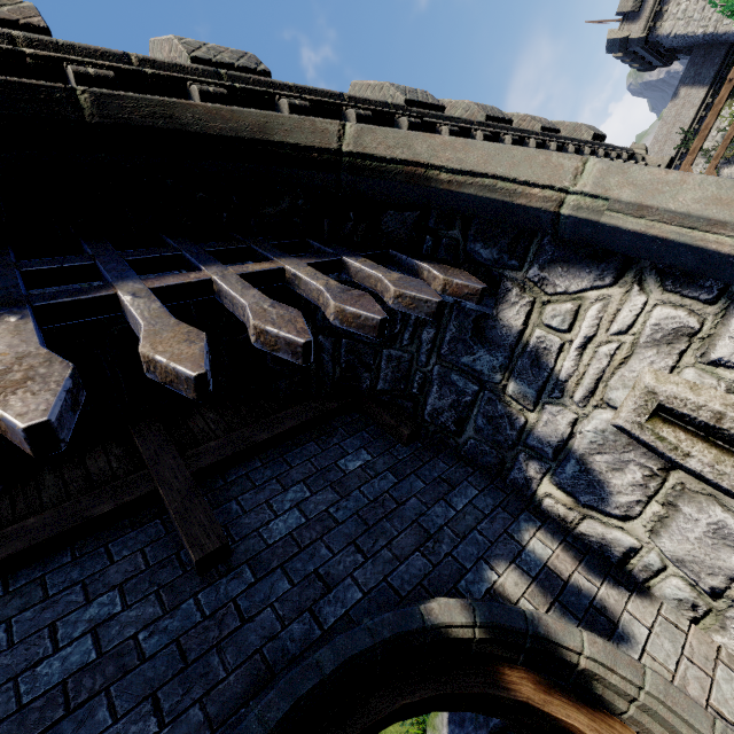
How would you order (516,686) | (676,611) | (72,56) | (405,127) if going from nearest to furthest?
1. (516,686)
2. (676,611)
3. (72,56)
4. (405,127)

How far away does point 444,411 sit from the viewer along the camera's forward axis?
149 inches

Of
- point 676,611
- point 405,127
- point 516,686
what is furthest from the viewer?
point 405,127

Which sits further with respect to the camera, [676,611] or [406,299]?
[676,611]

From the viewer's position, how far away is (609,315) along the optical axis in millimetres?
2533

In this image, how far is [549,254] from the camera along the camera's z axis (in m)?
2.66

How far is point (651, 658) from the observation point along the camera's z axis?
8.21 ft

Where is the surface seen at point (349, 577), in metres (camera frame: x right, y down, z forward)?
(-0.13, 1.56, 2.72)

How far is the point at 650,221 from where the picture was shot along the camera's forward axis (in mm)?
2043

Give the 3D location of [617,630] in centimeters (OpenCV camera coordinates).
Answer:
(180, 189, 263)

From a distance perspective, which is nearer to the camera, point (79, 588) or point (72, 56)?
point (79, 588)

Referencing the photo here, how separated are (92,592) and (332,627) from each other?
1.62 meters

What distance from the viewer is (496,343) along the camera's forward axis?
3186 millimetres

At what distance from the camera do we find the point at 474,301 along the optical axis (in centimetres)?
267

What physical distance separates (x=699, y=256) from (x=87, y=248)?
360cm

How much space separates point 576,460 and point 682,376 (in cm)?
103

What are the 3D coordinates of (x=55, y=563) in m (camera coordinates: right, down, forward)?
(-2.18, 1.38, 2.57)

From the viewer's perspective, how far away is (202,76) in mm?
4016

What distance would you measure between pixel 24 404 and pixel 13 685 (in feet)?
6.72

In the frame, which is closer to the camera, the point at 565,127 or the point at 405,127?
the point at 405,127

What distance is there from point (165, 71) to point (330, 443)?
13.8ft

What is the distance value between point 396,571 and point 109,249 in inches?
119

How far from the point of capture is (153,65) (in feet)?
12.2
